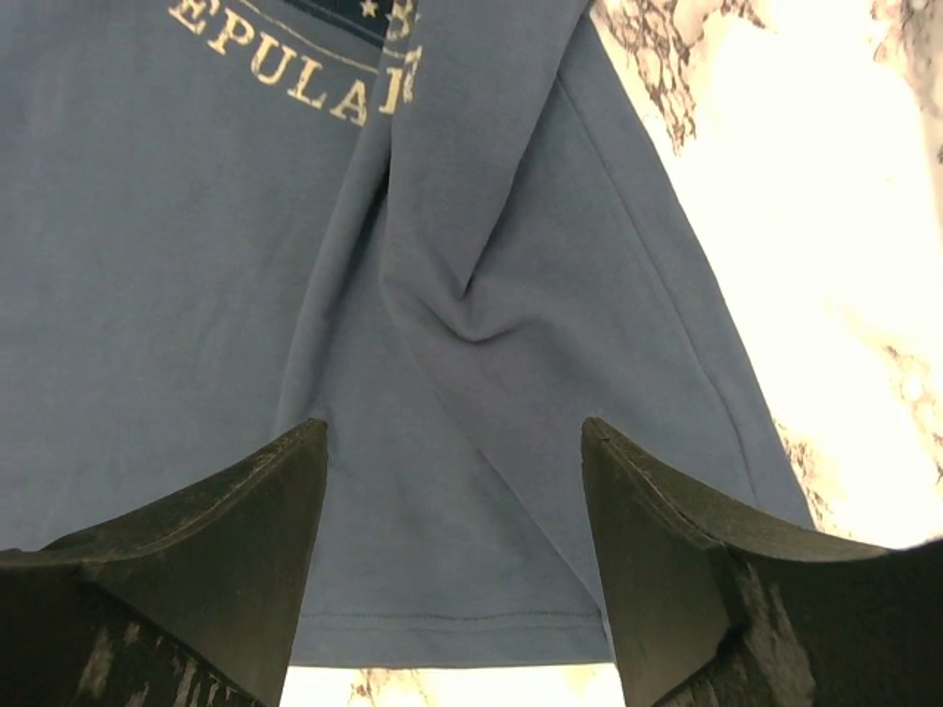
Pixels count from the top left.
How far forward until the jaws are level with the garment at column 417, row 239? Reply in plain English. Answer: Measured along the approach axis, the fingertips are short of the garment at column 417, row 239 by 79 millimetres.
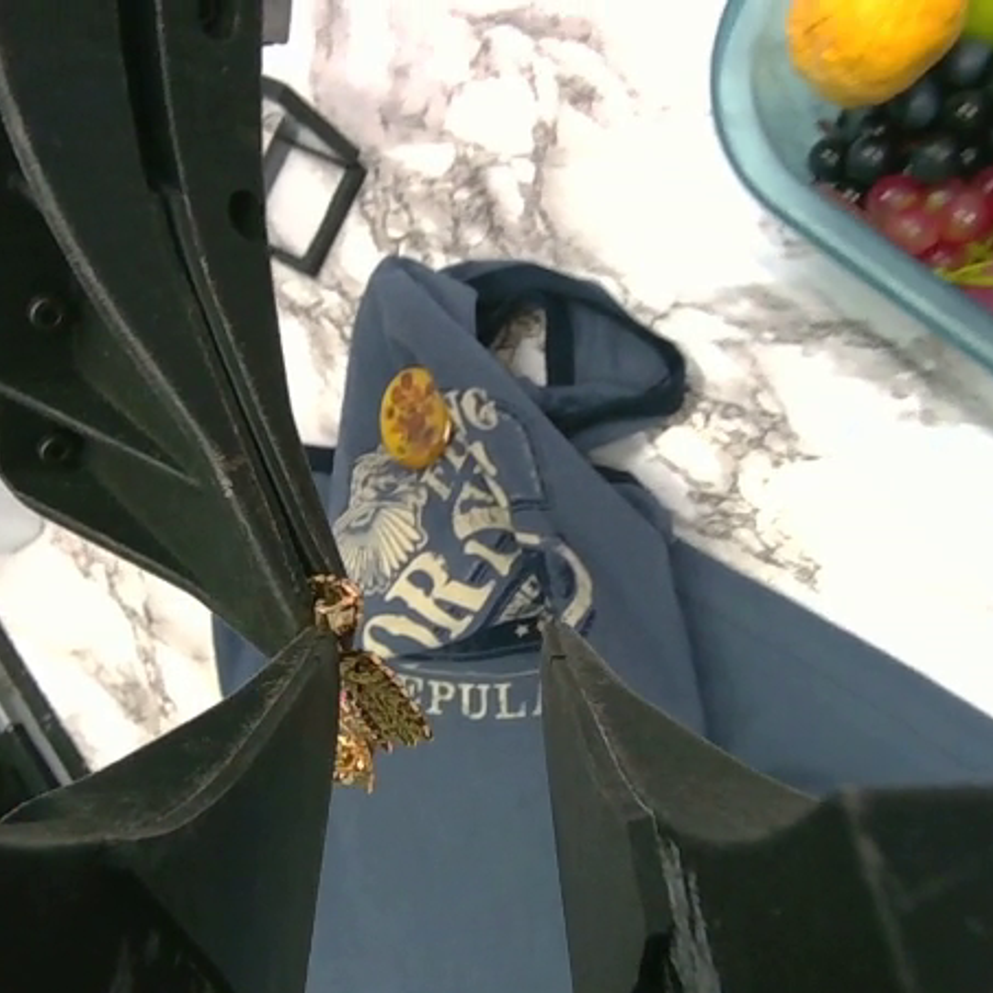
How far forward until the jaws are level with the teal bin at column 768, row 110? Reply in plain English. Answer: Measured along the approach axis, the fingertips are short of the teal bin at column 768, row 110 by 244 millimetres.
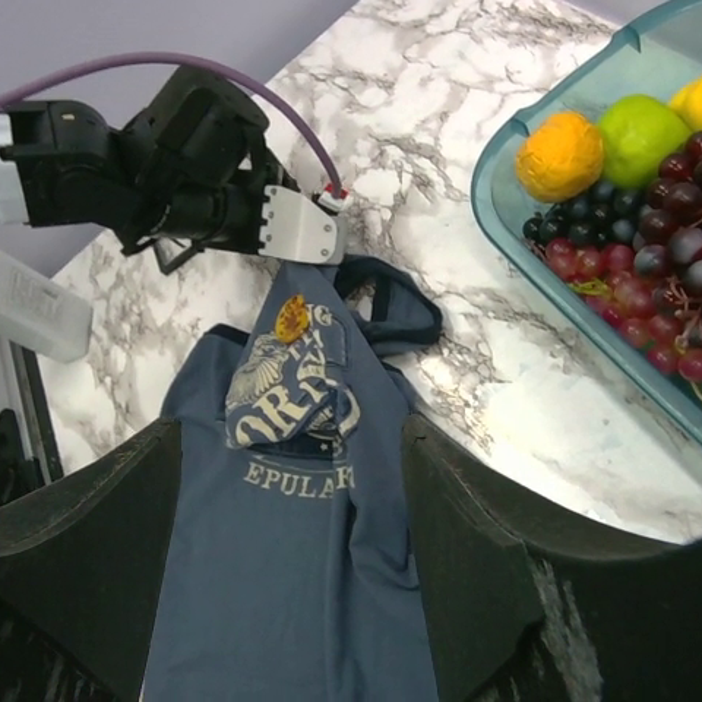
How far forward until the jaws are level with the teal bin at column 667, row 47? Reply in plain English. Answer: Measured along the approach axis, the fingertips are short of the teal bin at column 667, row 47 by 356 millimetres.
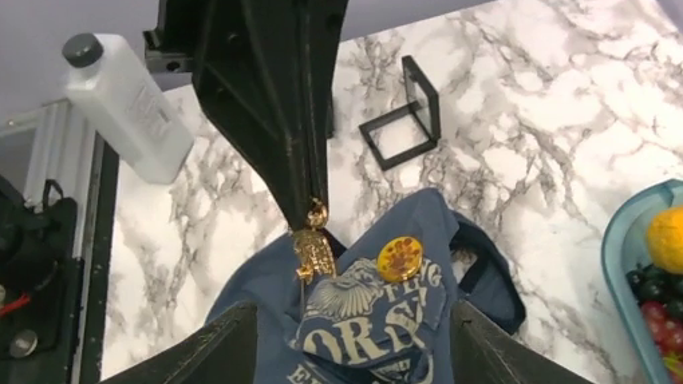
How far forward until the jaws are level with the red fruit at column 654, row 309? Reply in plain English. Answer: Measured along the approach axis, the fingertips are short of the red fruit at column 654, row 309 by 146 millimetres.
